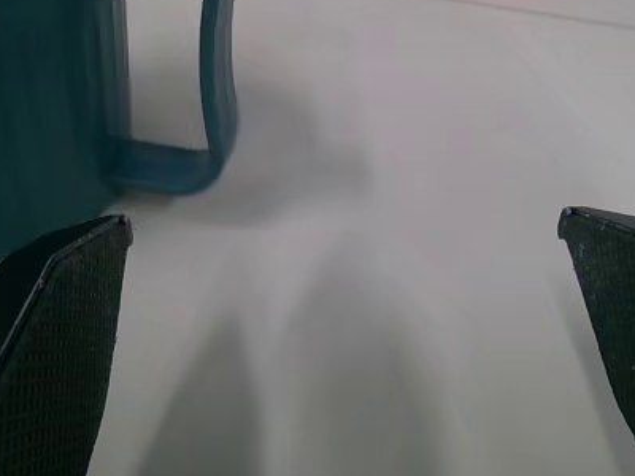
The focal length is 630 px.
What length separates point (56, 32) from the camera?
11.3 centimetres

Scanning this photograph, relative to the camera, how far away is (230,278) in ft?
0.486

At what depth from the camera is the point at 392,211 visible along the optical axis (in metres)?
0.174

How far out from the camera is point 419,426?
126 millimetres

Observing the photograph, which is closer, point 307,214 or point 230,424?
point 230,424

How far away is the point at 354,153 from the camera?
192mm

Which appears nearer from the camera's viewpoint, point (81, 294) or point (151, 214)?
point (81, 294)

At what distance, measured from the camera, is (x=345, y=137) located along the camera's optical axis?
19.7cm

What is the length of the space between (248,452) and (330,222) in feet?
0.225

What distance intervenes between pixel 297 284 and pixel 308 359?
0.070 feet

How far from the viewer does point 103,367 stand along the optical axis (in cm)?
8.4

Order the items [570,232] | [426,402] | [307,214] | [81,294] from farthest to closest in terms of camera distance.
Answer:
[307,214], [426,402], [570,232], [81,294]

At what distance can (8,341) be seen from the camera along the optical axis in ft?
0.202

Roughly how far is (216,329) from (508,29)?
0.217 meters

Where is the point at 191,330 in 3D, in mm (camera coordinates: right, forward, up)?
(-27, 135, -20)

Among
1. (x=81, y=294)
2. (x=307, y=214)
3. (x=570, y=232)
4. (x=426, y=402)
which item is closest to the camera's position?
(x=81, y=294)

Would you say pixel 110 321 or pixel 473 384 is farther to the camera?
pixel 473 384

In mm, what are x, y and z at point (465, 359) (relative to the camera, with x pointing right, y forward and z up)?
(32, 139, -26)

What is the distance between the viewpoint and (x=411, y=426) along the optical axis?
4.96 inches

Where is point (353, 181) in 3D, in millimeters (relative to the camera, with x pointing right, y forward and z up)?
(10, 181, 16)

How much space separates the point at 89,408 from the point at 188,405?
1.79 inches

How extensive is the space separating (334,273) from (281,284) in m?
0.014

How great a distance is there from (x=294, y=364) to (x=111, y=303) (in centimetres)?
5.3
